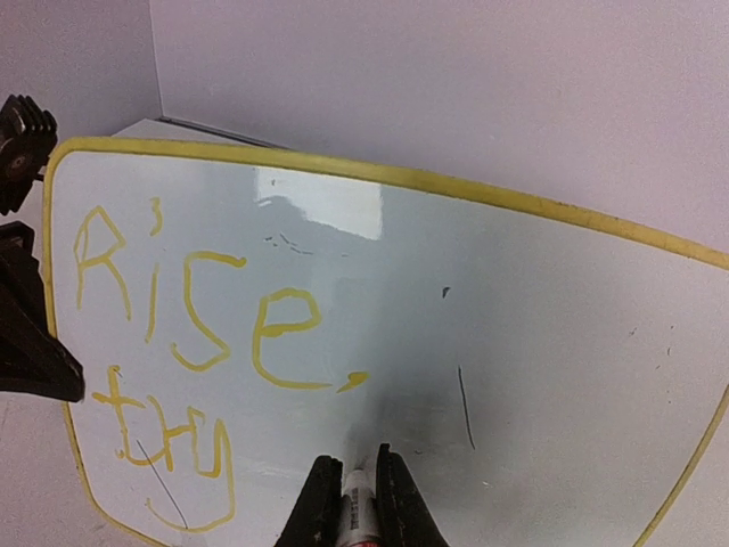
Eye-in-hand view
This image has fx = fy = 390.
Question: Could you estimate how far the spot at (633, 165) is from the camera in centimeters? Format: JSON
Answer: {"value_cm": 36.0}

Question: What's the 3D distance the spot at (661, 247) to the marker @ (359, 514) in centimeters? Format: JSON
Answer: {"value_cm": 12.0}

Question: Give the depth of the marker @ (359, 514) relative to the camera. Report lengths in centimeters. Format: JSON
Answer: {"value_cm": 7.3}

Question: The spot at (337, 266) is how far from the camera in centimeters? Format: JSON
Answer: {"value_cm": 11.9}

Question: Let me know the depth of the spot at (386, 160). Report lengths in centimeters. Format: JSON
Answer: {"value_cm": 52.6}

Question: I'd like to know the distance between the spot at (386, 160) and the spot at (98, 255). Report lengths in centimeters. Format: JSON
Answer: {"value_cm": 44.6}

